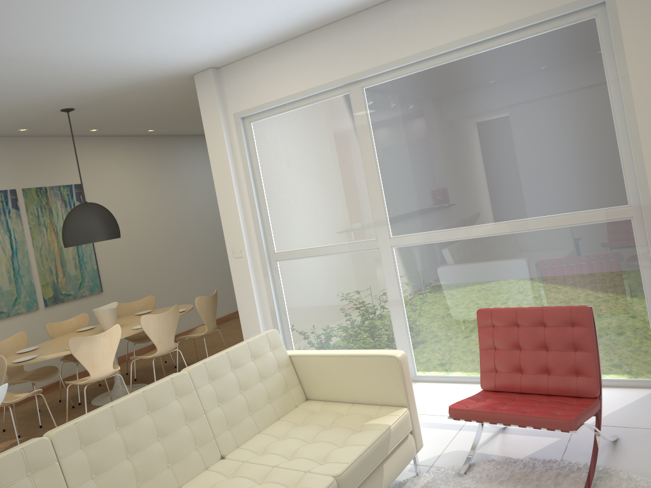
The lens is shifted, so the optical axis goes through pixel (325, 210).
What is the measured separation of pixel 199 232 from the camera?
367 inches

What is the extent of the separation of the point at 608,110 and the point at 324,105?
2.31 meters

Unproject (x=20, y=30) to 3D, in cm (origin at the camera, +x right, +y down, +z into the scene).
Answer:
(-206, -122, 380)

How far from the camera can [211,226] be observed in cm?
956

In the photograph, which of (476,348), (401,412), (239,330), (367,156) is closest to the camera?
(401,412)

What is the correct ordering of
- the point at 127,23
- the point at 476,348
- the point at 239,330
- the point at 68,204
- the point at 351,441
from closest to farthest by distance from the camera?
the point at 351,441 → the point at 127,23 → the point at 476,348 → the point at 68,204 → the point at 239,330

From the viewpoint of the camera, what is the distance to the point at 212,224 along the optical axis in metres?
9.59

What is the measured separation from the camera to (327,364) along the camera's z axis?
138 inches

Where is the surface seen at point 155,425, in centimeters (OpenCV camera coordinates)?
(-83, 105, 275)

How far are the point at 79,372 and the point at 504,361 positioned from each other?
5.82m

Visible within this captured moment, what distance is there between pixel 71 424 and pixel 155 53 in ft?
10.8

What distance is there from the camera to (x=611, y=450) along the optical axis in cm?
318

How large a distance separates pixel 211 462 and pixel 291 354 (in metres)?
0.92

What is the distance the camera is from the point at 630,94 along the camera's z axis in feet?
12.2

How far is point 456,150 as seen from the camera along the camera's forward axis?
446 centimetres

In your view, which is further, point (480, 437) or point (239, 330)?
point (239, 330)

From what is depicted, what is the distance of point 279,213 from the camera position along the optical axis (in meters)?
5.50

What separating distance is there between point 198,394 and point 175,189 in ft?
21.0

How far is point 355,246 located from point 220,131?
1794 mm

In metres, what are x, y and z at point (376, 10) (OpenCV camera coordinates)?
(0.42, -1.65, 4.62)

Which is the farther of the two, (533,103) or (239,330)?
(239,330)

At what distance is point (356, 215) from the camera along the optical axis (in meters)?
5.03
